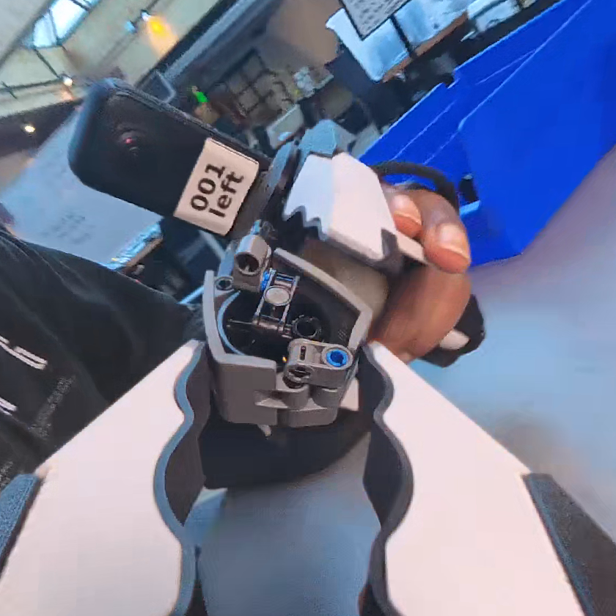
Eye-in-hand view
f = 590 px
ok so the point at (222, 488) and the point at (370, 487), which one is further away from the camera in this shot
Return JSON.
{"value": "point at (222, 488)"}
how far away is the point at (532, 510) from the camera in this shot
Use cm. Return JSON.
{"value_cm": 8.3}
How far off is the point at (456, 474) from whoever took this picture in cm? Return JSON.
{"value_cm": 9.1}
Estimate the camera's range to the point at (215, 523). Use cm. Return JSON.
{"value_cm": 38.2}
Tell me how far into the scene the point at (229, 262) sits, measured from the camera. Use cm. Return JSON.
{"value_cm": 21.8}
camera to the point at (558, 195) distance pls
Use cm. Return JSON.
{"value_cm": 47.1}
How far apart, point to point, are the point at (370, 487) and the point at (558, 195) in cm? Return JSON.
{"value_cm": 41.6}
